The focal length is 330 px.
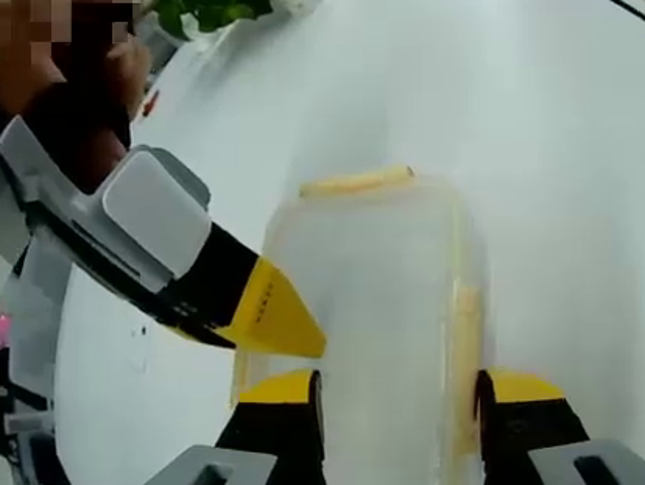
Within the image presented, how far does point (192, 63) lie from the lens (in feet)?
2.388

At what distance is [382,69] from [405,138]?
10.5 centimetres

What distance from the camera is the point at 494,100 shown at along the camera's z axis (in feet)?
0.699

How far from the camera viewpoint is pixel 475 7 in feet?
0.870

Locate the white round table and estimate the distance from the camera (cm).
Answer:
[577,141], 16.5 cm

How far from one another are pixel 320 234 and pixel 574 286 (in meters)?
0.182

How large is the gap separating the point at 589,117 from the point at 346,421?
0.268 metres

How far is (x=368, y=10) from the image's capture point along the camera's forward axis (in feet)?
1.210

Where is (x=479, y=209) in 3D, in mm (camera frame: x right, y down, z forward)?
(99, -20, 192)

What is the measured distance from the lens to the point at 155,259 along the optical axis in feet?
0.254

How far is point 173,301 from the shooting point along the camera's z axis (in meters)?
0.091

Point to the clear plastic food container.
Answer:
[382, 359]

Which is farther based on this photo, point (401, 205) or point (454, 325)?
point (401, 205)

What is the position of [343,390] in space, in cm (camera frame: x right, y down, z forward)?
(1.0, 9.5, 19.9)

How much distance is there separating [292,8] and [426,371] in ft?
1.851

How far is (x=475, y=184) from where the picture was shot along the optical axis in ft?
0.655

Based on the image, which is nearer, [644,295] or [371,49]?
[644,295]

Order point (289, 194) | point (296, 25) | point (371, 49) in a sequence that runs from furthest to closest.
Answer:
point (296, 25) → point (371, 49) → point (289, 194)

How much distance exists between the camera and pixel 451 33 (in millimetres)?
268

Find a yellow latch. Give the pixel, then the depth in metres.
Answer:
[355,180], 0.252 metres
